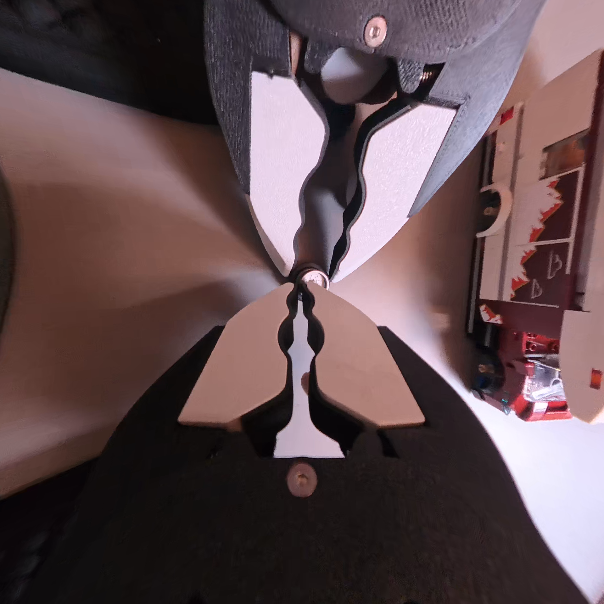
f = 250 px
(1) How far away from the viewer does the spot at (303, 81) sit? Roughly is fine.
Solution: Maybe 3 inches.
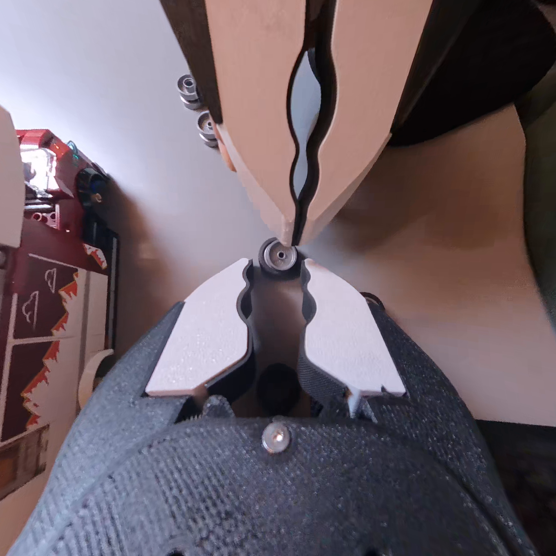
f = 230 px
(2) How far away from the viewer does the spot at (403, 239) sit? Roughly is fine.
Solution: Maybe 6 inches.
